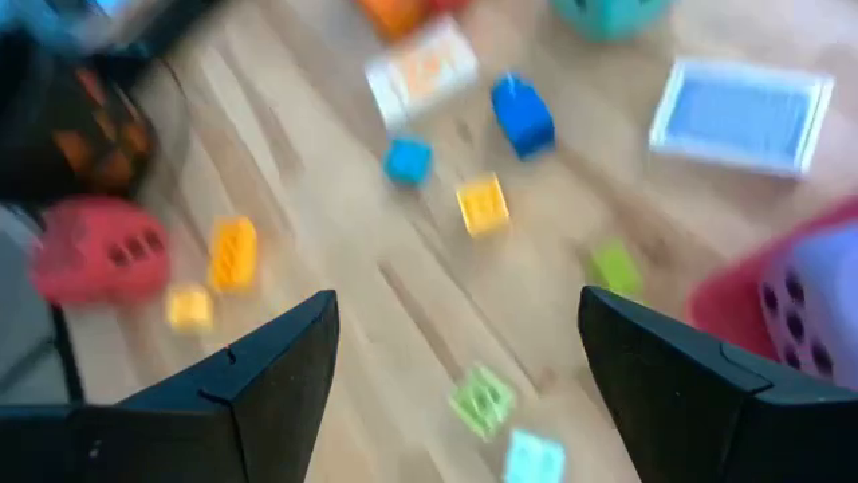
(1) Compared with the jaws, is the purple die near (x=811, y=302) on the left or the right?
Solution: right
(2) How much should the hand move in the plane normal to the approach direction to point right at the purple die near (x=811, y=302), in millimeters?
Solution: 169 right, then 43 down
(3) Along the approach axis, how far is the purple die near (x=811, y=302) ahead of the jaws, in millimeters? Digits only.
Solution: 83
